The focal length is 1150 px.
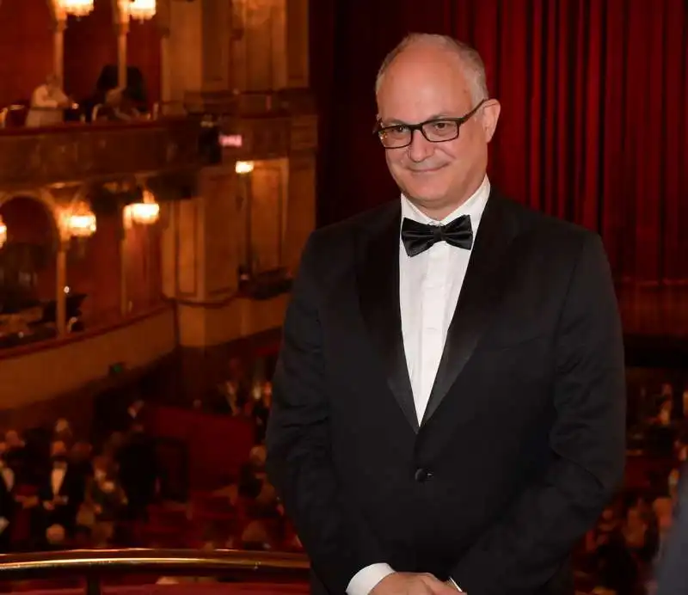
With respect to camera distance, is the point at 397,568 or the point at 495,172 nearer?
the point at 397,568

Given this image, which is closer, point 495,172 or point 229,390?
point 229,390

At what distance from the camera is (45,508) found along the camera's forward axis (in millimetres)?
6816

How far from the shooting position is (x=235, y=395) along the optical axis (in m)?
9.84

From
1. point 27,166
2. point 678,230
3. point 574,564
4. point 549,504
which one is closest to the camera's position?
point 549,504

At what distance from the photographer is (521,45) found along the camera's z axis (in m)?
13.4

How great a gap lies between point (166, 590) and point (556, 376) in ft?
6.16

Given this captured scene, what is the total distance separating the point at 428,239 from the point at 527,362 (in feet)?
0.85

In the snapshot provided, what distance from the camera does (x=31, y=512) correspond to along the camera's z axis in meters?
6.79

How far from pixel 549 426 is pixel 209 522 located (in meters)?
5.01

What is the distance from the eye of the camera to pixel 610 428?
1.75m

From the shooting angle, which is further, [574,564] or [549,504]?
[574,564]

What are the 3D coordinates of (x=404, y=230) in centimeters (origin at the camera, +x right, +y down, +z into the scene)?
(10, -11, 191)

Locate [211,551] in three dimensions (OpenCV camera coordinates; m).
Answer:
(-0.26, 0.49, 2.21)

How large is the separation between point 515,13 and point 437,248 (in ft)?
39.7

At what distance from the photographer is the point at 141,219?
1103 centimetres

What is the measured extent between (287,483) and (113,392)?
9.02m

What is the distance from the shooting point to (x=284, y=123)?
1238 cm

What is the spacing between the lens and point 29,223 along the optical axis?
1125cm

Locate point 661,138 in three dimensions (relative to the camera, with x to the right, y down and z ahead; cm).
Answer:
(368, -185, 1330)

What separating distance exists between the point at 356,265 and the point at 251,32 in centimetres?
1112

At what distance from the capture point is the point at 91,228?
10.6 meters

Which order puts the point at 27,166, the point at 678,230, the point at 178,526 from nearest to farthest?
the point at 178,526, the point at 27,166, the point at 678,230
